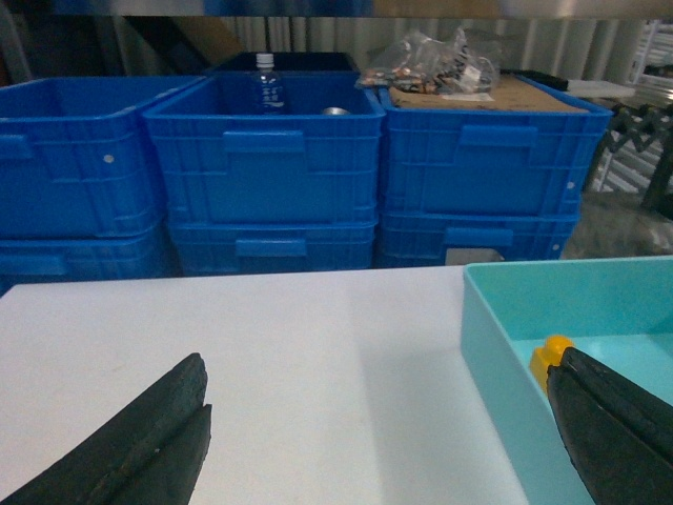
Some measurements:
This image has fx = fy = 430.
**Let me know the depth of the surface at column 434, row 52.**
Approximately 77.0cm.

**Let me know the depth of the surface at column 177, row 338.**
Approximately 48.8cm.

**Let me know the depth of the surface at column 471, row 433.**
Approximately 37.4cm.

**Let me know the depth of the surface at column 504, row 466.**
Approximately 34.8cm.

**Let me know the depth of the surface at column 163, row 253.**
Approximately 63.8cm.

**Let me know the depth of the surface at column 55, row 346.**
Approximately 47.6cm.

